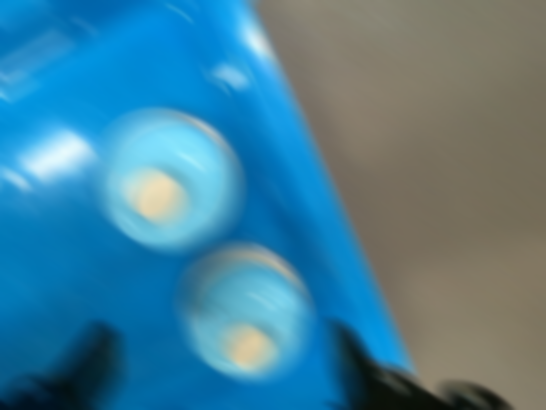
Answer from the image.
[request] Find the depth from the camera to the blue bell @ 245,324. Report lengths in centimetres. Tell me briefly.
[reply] About 16.3 centimetres from the camera.
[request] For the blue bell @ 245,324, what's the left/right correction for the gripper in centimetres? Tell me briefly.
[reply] Something like 1.0 centimetres to the right.
